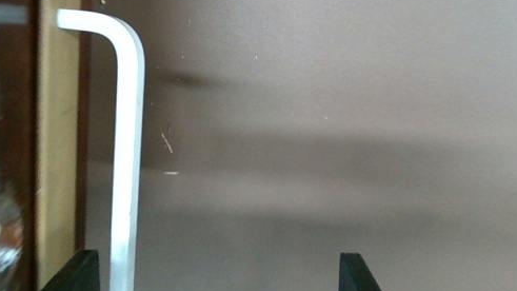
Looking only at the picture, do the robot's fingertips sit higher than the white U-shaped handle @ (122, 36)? no
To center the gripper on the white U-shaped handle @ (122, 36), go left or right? left
